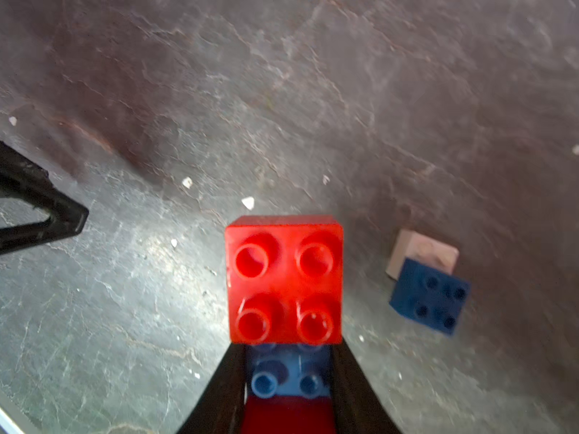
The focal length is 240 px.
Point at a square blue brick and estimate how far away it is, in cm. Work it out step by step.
Pixel: (429, 294)
Edges: (418, 322), (439, 271)
Apparent span = √((439 - 418)² + (322 - 271)²) = 55 px
Physical span ≈ 3.0 cm
Depth = focal length · physical span / apparent span = 240 · 3.0 / 55 = 13.1 cm
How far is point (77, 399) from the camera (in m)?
0.189
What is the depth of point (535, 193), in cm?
17.8
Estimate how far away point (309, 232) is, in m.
0.065
